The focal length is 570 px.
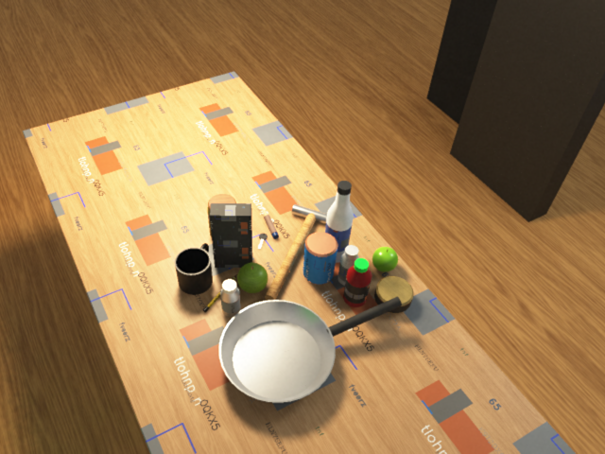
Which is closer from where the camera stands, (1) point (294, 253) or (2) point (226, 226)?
(2) point (226, 226)

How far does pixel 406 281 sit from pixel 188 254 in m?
0.507

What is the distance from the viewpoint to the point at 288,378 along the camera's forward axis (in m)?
1.173

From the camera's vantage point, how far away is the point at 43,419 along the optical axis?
1742mm

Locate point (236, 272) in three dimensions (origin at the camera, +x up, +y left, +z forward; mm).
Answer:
(-110, 157, 1356)

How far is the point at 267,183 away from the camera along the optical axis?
5.154ft

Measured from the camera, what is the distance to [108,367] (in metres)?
1.874

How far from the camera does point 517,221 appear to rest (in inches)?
95.82

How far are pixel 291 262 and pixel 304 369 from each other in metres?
0.274

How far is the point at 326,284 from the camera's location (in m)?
1.348

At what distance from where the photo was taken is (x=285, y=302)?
4.112 ft

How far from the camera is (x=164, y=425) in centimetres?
109.5

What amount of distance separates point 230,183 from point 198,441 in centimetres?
72.1

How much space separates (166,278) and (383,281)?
0.507m

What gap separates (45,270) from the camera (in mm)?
2129

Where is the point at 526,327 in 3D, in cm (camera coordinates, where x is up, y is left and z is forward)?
(-36.0, -79.8, 207.5)

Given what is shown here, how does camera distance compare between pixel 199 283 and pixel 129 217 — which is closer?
pixel 199 283

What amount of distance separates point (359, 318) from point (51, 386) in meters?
1.159

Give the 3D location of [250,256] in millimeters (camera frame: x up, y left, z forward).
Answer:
(-70, 124, 1338)

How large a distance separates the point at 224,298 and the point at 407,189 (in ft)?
4.889
